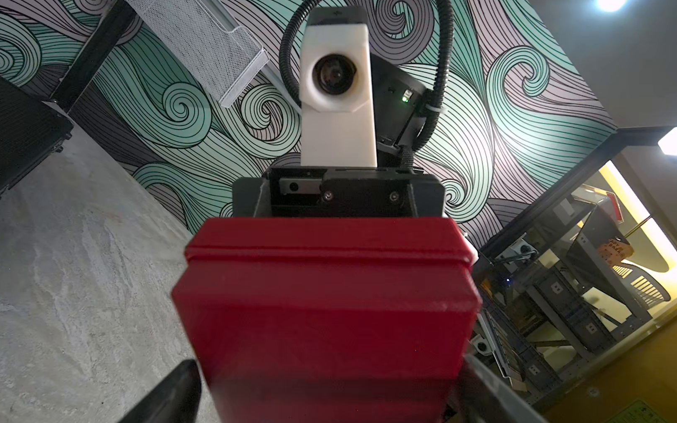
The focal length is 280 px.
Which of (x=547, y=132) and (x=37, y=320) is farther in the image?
(x=547, y=132)

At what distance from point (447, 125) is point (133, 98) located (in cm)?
78.4

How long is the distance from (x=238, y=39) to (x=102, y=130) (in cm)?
43.7

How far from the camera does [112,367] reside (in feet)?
1.189

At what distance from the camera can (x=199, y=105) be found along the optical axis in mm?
683

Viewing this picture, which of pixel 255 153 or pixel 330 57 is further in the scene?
pixel 255 153

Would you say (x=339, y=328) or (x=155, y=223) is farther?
(x=155, y=223)

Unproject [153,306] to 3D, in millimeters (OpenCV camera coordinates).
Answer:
(-318, 152, 471)

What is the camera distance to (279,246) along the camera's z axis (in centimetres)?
9.0

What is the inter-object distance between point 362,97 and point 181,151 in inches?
27.92

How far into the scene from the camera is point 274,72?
2.156 feet

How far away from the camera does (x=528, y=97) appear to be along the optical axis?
0.686 m

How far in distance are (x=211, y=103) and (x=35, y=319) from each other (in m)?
0.518

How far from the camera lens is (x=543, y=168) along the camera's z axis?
726 millimetres

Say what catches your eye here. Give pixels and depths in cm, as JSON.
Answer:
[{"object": "red jewelry box", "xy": [325, 320], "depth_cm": 8.3}]

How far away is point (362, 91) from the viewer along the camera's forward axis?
0.144m

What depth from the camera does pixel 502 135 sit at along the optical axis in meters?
0.708

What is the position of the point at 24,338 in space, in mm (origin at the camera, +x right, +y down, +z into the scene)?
(-364, 138, 311)
